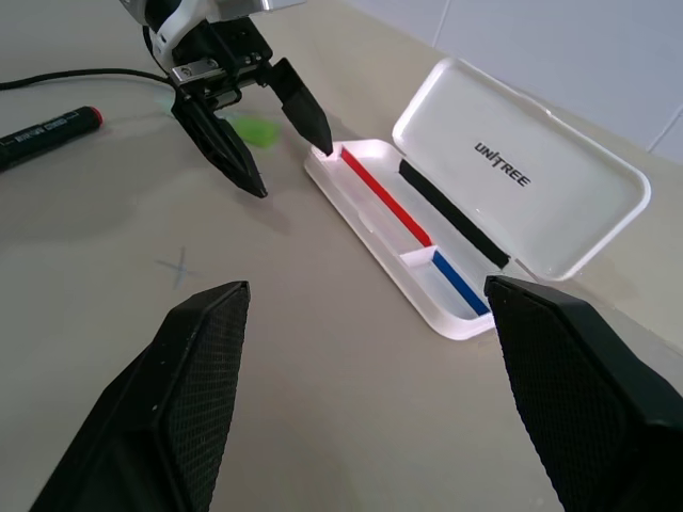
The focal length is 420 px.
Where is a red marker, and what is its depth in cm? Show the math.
Position in the image: (48, 130)
Opposite edges: (42, 123), (53, 148)
Size in the image = sqrt((53 - 42)**2 + (148 - 123)**2) = 27 px
Real size ~ 2.0 cm
Distance from the camera = focal length * real size / size in the image = 420 * 2.0 / 27 = 31.1 cm
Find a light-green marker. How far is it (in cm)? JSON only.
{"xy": [254, 130], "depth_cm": 38.7}
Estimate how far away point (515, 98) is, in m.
0.316
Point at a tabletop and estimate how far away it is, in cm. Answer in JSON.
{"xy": [179, 267], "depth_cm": 24.9}
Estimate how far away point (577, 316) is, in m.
0.072
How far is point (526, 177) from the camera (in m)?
0.318
